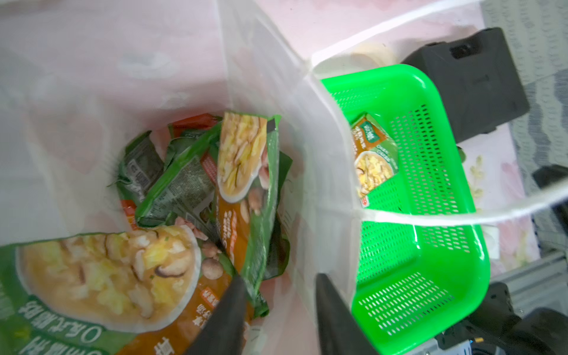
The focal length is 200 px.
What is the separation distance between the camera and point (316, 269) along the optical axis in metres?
0.131

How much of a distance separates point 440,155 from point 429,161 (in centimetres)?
2.0

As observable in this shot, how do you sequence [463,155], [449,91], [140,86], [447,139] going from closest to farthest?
[140,86]
[447,139]
[449,91]
[463,155]

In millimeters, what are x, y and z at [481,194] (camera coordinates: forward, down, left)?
(459, 48, -465)

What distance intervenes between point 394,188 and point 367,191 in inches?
2.58

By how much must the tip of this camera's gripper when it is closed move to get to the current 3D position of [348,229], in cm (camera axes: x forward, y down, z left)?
(0.8, -2.3, -3.5)

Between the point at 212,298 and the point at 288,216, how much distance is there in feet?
0.280

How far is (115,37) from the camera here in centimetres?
11.7

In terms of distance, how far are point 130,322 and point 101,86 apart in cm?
15.7

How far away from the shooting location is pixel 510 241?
0.465 meters

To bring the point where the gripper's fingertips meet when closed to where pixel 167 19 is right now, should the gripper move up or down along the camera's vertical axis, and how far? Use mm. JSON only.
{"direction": "up", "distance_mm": 133}

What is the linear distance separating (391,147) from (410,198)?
10.4 centimetres

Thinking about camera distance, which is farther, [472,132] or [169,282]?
[472,132]

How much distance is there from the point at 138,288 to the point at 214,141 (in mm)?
154

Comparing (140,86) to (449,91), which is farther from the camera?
(449,91)

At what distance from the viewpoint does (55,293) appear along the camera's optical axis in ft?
0.320

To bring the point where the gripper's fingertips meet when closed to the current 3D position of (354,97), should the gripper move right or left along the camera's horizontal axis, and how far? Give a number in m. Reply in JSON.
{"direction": "right", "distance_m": 0.127}

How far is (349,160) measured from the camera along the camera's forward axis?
0.106 meters

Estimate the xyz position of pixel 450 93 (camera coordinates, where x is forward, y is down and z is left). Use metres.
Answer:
(0.381, -0.142, -0.327)

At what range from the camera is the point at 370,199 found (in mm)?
391

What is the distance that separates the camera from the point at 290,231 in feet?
0.610

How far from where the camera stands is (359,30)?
432 mm

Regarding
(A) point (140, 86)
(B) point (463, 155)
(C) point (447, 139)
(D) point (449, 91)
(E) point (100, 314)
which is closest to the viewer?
(E) point (100, 314)

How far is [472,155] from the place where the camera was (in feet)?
1.525

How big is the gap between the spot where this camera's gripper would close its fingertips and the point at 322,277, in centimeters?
2.1

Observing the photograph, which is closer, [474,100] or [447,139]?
[447,139]

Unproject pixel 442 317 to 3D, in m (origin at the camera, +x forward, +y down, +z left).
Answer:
(0.303, 0.207, -0.247)
